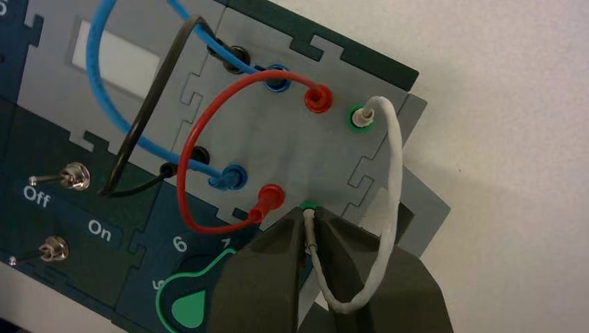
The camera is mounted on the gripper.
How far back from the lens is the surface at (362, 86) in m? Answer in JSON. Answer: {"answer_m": 0.141}
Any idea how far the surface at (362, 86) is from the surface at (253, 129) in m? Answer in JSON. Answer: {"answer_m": 0.058}
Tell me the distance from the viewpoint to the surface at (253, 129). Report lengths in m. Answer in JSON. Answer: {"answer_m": 0.153}
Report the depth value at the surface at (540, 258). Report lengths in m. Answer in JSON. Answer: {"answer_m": 0.229}
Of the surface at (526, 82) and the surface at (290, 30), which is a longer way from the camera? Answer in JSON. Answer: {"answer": "surface at (526, 82)"}
